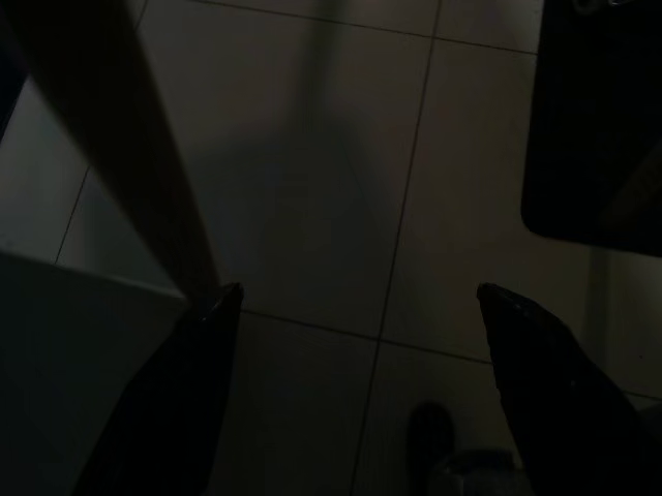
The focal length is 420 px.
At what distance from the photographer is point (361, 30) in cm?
80.0

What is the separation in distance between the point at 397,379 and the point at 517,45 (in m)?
0.652

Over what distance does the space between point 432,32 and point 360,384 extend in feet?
2.158

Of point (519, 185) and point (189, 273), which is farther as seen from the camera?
point (519, 185)

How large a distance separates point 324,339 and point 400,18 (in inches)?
24.51

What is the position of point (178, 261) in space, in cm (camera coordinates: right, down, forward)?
(-13.0, 1.1, 35.1)

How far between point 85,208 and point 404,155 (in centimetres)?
57.6

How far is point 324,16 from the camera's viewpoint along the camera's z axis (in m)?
0.812

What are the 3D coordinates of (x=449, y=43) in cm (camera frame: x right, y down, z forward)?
(22.2, -39.0, 78.5)

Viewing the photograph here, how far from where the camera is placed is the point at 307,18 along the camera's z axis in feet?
2.672

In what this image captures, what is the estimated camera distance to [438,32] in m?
0.789

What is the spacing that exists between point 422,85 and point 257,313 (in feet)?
1.666

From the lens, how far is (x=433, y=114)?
0.752 m

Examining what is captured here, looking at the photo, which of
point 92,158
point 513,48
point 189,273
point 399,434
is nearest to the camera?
point 92,158

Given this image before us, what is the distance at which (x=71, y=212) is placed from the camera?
73.3cm

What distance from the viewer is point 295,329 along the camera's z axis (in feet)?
2.166

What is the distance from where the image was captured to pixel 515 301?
95 mm

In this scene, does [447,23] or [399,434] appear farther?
[447,23]

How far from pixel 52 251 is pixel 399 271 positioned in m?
0.596

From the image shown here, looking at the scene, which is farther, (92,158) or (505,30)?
(505,30)

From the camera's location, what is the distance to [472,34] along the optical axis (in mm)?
786

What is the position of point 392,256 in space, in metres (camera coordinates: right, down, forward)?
(0.098, 0.013, 0.683)

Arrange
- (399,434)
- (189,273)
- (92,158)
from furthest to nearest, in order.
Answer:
(399,434) → (189,273) → (92,158)
